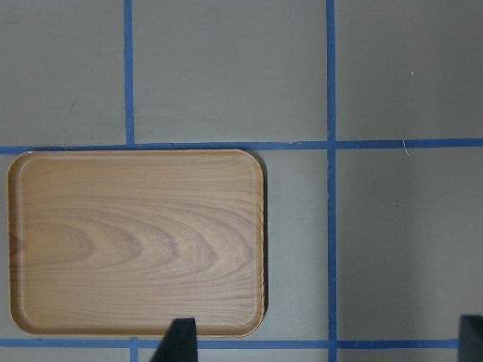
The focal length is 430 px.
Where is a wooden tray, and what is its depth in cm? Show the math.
Pixel: (131, 241)
Opposite edges: (9, 243), (263, 243)
Size in pixels = 263 − 9 = 254 px
Physical size ≈ 31.1 cm
Distance from the camera = focal length × physical size ÷ size in pixels = 430 × 31.1 ÷ 254 = 52.6 cm
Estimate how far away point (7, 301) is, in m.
0.529
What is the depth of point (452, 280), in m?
0.513
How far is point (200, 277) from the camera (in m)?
0.521
